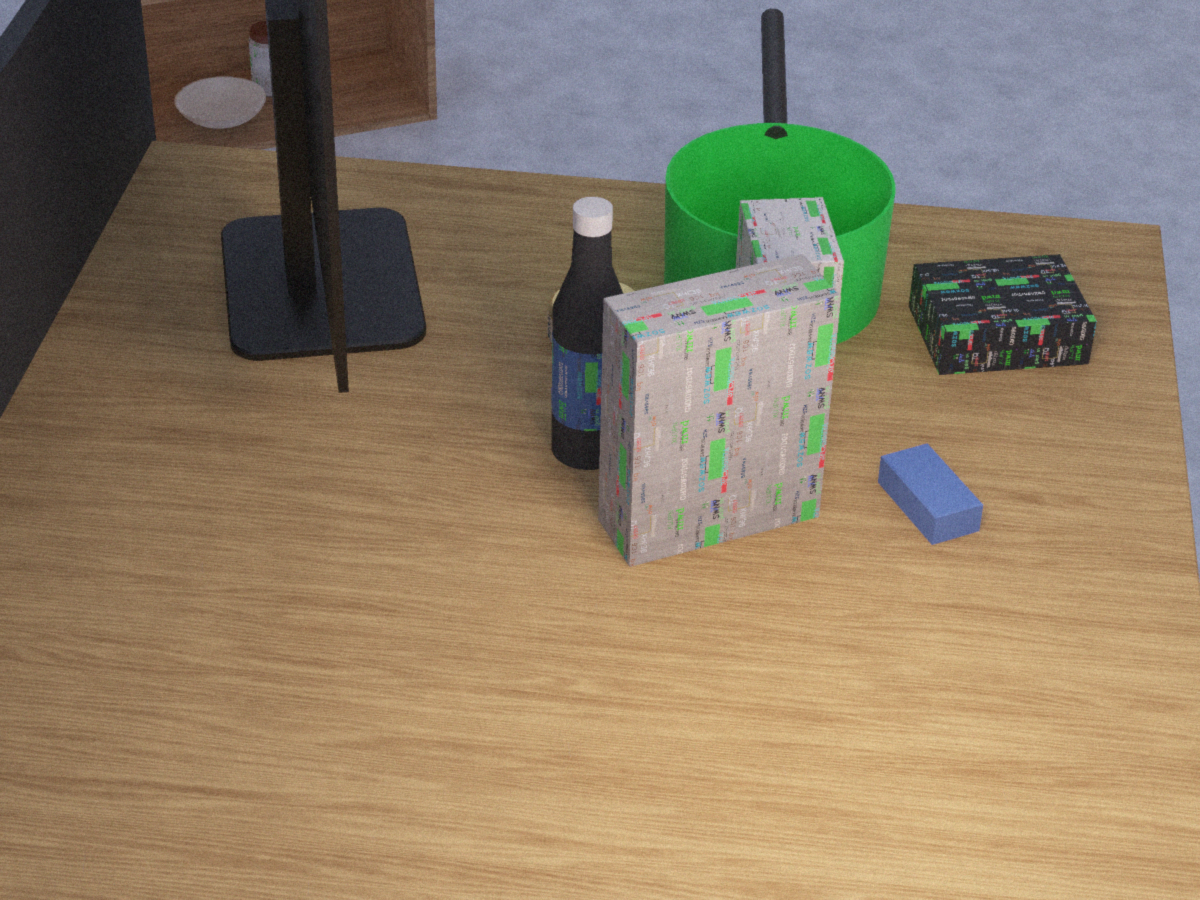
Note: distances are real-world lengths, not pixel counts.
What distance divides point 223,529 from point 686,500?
0.364 metres

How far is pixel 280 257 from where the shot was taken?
7.000 feet

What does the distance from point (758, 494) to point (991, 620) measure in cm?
20.2

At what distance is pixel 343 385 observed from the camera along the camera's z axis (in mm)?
1838

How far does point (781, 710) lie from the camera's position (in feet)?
5.572

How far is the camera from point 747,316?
1718 mm

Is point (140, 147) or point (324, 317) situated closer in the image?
point (324, 317)

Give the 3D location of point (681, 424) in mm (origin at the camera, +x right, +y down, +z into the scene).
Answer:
(60, -19, 1753)

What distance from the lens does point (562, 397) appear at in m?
1.880

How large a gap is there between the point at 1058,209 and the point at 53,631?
2340 millimetres

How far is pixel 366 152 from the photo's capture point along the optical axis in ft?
12.567

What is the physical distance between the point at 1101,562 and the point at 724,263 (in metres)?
0.412

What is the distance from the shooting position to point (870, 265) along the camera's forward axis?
203.4 cm

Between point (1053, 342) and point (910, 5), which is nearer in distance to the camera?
point (1053, 342)

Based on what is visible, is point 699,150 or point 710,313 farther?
point 699,150

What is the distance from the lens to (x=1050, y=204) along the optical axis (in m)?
3.745

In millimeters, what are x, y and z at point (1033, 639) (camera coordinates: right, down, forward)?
(324, 141, 1763)
